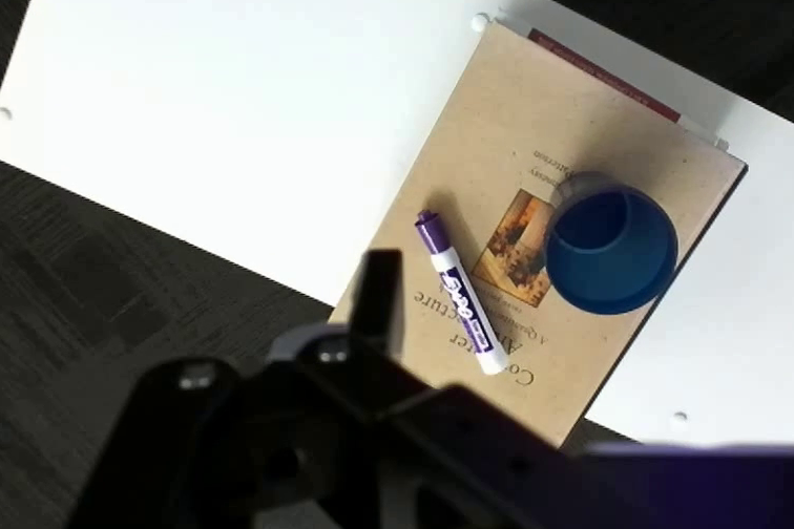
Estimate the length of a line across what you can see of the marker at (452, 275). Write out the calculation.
Actual size ≈ 12.3 cm
Edges: (422, 211), (499, 372)
Size in pixels = √((499 − 422)² + (372 − 211)²) = 178 px
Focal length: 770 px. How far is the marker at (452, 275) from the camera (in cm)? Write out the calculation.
Depth = focal length × actual size / size in pixels = 770 × 12.3 / 178 = 53.2 cm
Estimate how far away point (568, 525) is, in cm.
7.3
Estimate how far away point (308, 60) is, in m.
0.584
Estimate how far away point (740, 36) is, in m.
1.187
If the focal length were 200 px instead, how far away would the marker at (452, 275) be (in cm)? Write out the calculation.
Depth = focal length × actual size / size in pixels = 200 × 12.3 / 178 = 13.8 cm
